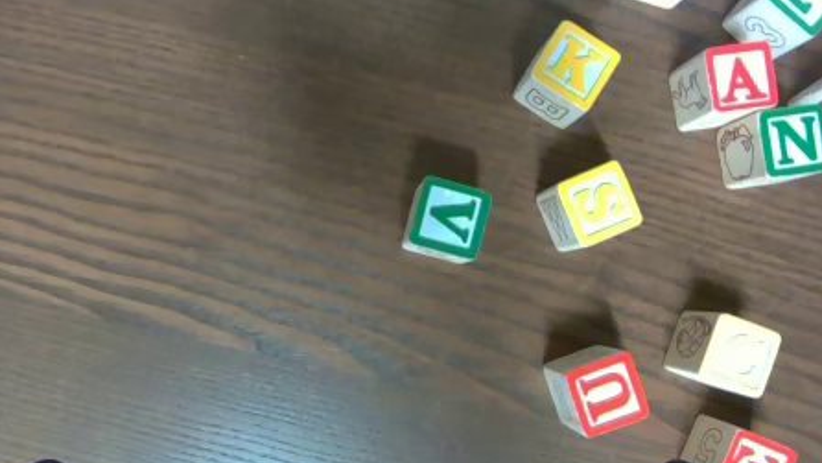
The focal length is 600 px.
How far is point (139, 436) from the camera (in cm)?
28.3
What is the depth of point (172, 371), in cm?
28.3
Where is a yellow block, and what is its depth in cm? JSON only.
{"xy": [575, 65], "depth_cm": 26.0}
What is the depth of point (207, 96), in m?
0.29
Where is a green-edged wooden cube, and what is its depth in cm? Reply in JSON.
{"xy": [452, 207], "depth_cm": 25.7}
